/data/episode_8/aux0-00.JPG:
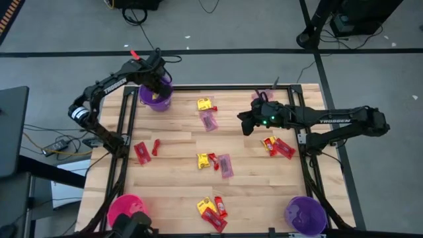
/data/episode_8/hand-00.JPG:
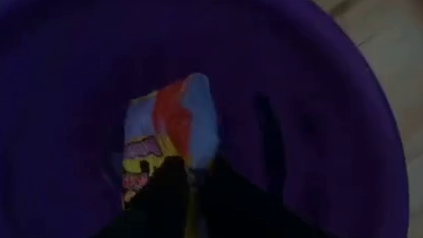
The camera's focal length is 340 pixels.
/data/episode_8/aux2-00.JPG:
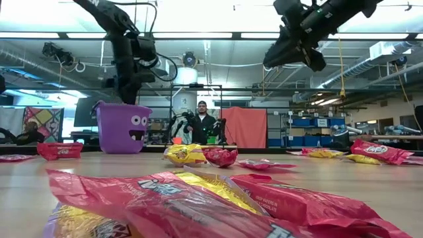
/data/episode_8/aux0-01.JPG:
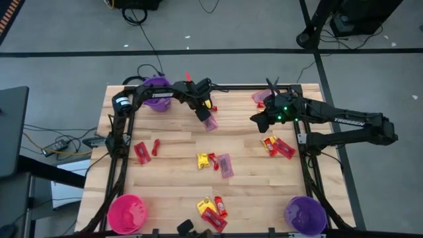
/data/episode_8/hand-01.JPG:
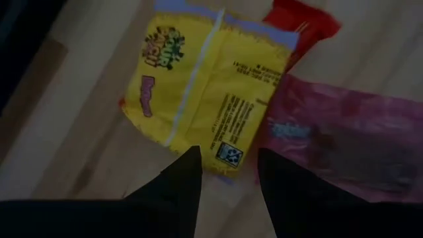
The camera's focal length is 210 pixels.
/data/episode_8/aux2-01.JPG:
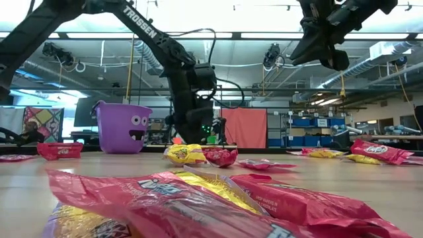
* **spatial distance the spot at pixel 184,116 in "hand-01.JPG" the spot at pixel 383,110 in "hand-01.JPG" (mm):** 115
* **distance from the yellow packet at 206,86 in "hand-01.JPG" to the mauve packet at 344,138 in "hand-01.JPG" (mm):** 87
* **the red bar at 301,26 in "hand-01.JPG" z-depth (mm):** 108
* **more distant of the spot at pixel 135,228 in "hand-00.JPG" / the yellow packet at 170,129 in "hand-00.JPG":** yellow packet at 170,129 in "hand-00.JPG"
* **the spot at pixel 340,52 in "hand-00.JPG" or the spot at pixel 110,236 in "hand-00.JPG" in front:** spot at pixel 110,236 in "hand-00.JPG"
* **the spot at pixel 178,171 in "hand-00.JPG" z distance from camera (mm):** 94
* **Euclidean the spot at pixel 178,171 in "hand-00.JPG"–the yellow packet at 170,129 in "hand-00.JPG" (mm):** 19
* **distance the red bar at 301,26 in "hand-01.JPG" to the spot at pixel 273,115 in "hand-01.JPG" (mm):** 48
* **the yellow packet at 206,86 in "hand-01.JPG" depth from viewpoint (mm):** 107
